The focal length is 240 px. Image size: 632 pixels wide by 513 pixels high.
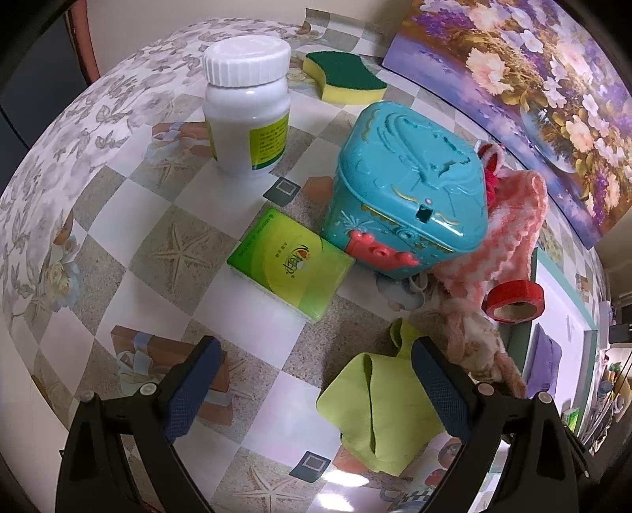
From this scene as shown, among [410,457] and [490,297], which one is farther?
[490,297]

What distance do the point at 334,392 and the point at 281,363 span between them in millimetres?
37

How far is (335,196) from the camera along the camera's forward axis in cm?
11.4

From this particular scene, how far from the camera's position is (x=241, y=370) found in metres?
0.14

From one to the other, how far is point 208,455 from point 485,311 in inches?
9.67

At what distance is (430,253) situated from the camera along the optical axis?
0.11 metres

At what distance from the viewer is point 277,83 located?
0.11 m

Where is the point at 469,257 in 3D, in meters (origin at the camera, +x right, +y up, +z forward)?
(0.109, 0.009, 0.147)

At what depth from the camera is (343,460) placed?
5.07 inches

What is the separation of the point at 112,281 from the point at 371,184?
185 millimetres

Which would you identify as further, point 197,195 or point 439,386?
point 197,195

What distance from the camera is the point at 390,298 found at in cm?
16.8

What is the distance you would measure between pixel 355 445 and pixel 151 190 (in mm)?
245

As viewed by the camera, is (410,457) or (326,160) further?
(326,160)

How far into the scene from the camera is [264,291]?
0.469ft

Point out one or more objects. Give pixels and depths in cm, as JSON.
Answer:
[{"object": "white bottle", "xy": [247, 106], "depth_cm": 11.0}, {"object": "floral cloth", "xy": [474, 347], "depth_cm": 11.8}, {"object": "teal plastic box", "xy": [407, 189], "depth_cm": 9.0}, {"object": "sponge", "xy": [343, 79], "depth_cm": 20.1}, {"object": "green tissue pack", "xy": [292, 264], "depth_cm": 13.8}, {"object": "lime green cloth", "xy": [379, 406], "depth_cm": 12.3}]

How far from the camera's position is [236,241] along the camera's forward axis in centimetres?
16.1

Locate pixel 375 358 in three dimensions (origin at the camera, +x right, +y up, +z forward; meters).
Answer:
(0.034, -0.049, 0.126)
